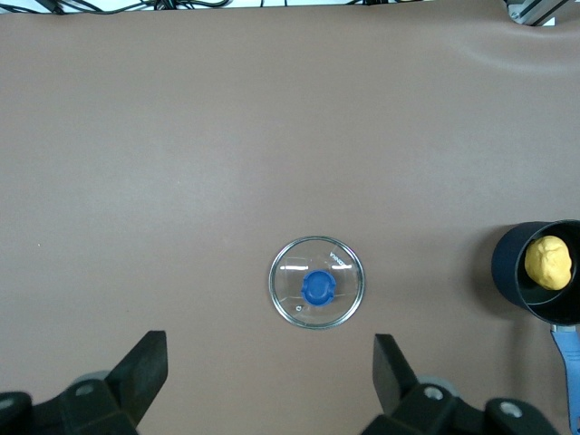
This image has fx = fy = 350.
The side of the gripper that the lid at pixel (317,274) is on is the right.
Moving straight along its axis, the tool tip reaches the level of the lid at pixel (317,274) after 43 centimetres.
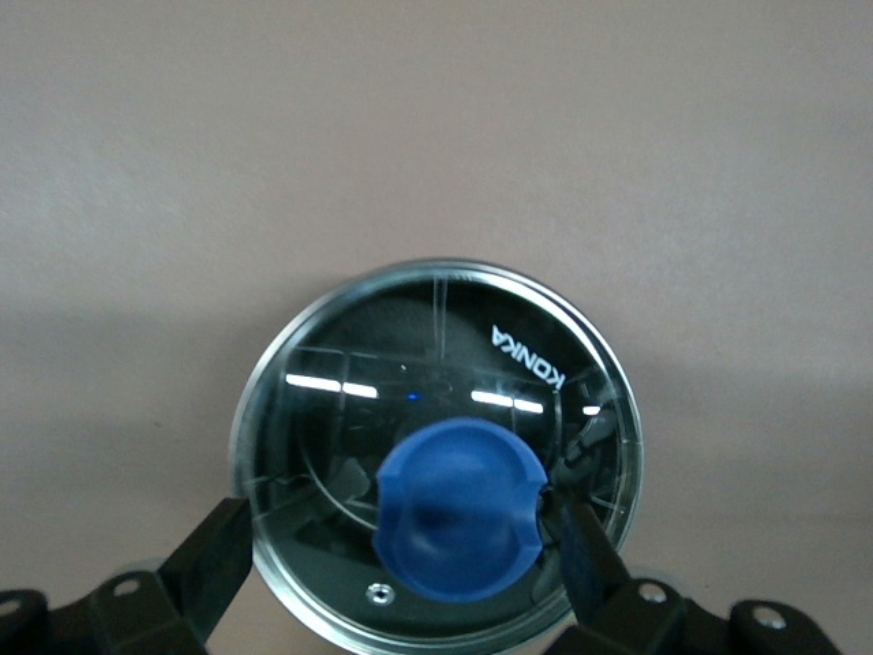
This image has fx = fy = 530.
Moving straight along its axis, the tool tip reaches the level of the lid at pixel (423,344) after 6 centimetres.
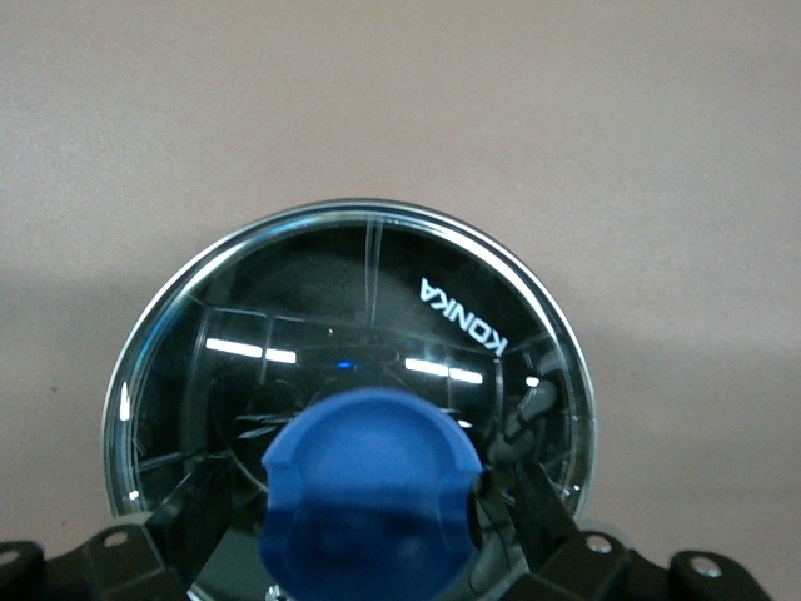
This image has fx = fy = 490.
Moving straight along its axis, the tool tip reaches the level of the lid at pixel (327,299) after 2 centimetres.
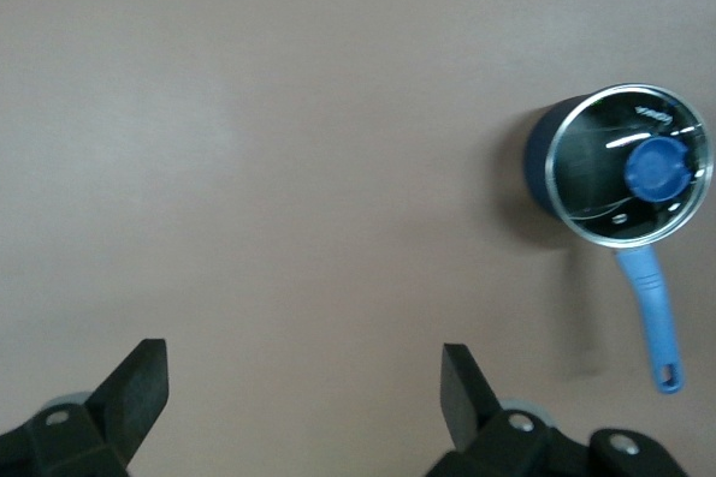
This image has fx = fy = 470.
Moving straight along its axis, the tool tip reaches the level of the lid at pixel (645,164) after 29 centimetres.
